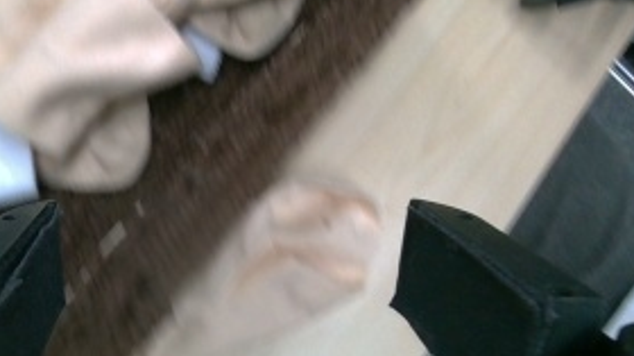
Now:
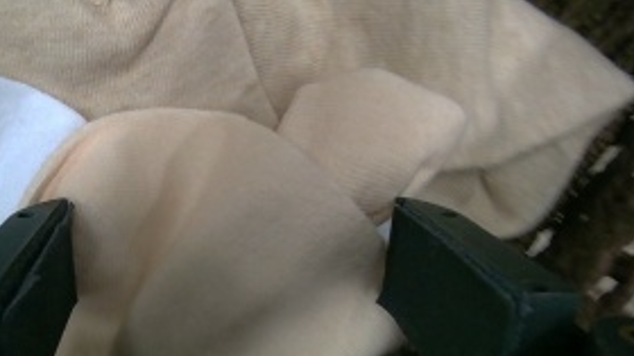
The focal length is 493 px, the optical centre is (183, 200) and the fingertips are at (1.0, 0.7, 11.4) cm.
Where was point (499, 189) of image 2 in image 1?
[241, 24]
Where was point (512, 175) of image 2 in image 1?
[247, 16]
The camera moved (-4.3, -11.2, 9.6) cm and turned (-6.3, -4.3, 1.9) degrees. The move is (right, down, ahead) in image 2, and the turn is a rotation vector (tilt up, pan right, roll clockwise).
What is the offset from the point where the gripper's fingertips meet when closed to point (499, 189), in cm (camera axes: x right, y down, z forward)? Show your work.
Same point in image 1: (241, 24)
Lens distortion: small
With the camera's turn undone = (241, 24) rotated by (6.3, 4.3, -1.9) degrees = (275, -45)
Shift in y = -45 - 189 = -234 px
Pixels from centre = -45 - 200 = -245 px
Depth = (focal length * move down - pixels from centre * move ahead) / shift = (493 * (-11.2) - (-245) * 9.6) / (-234) = (-5521.6 - (-2352)) / (-234) = -3169.6 / (-234) = 13.5 cm
Right of the camera = (x - centre x) * depth / focal length = (499 - 183) * 13.5 / 493 = 8.7 cm
Down from the camera = (y - centre y) * depth / focal length = (189 - 200) * 13.5 / 493 = -0.3 cm
From the fingertips = (right, down, depth) - fingertips = (8.7, -0.3, 13.5) - (1.0, 0.7, 11.4) = (7.7, -1.0, 2.1) cm
Between the fingers? no
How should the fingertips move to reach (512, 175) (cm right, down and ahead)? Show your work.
Same point in image 1: (247, 16)
Lens distortion: small
With the camera's turn undone = (247, 16) rotated by (6.3, 4.3, -1.9) degrees = (282, -54)
Shift in x = 282 - 512 = -230 px
Pixels from centre = 282 - 183 = 99 px
Depth = (focal length * move right - pixels from centre * move ahead) / shift = (493 * (-4.3) - 99 * 9.6) / (-230) = (-2119.9 - 950.4) / (-230) = -3070.3 / (-230) = 13.3 cm
Right of the camera = (x - centre x) * depth / focal length = (512 - 183) * 13.3 / 493 = 8.9 cm
Down from the camera = (y - centre y) * depth / focal length = (175 - 200) * 13.3 / 493 = -0.7 cm
From the fingertips = (right, down, depth) - fingertips = (8.9, -0.7, 13.3) - (1.0, 0.7, 11.4) = (7.9, -1.4, 1.9) cm
Between the fingers? no
